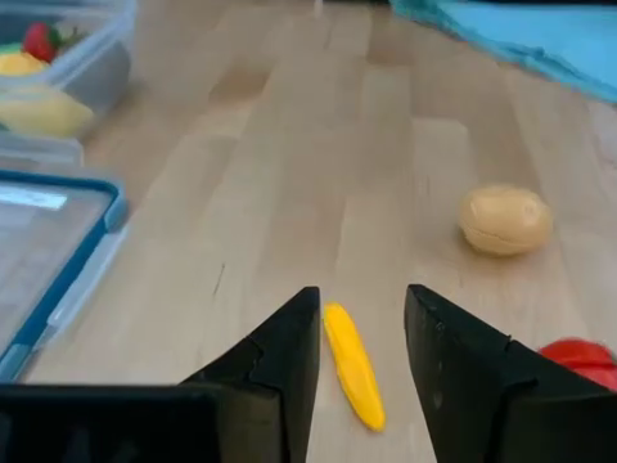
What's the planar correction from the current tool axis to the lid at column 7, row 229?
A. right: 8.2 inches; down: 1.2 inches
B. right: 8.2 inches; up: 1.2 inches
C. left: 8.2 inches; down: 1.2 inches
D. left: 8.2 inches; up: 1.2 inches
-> C. left: 8.2 inches; down: 1.2 inches
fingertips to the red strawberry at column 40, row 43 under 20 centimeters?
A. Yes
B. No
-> B. No
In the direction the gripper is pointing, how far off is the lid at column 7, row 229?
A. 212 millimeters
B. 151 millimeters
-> B. 151 millimeters
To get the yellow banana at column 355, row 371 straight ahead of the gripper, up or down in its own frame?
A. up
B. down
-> B. down
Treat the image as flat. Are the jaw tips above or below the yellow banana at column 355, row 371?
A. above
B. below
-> A. above
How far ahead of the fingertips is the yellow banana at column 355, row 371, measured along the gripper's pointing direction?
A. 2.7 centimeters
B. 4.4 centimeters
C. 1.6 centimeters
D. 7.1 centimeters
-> D. 7.1 centimeters
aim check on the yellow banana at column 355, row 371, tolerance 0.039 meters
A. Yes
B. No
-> B. No
